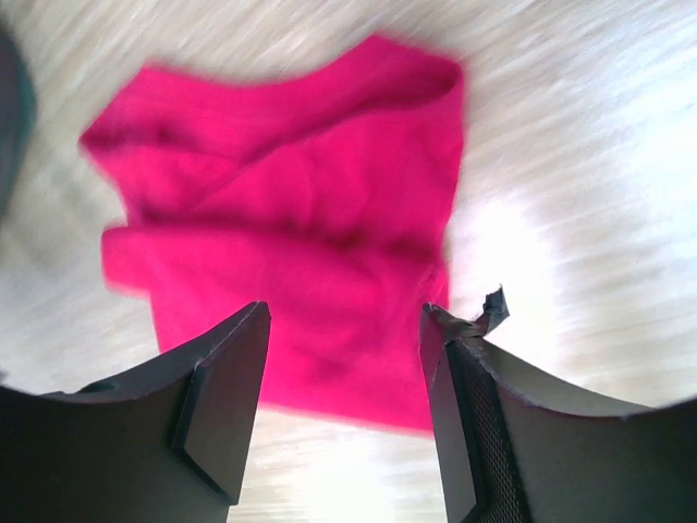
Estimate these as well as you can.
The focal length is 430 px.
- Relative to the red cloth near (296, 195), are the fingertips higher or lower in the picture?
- Lower.
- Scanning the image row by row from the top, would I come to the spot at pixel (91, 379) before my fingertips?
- No.
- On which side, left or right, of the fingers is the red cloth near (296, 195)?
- Left!
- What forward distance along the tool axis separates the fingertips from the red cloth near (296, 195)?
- Roughly 10.1 cm.
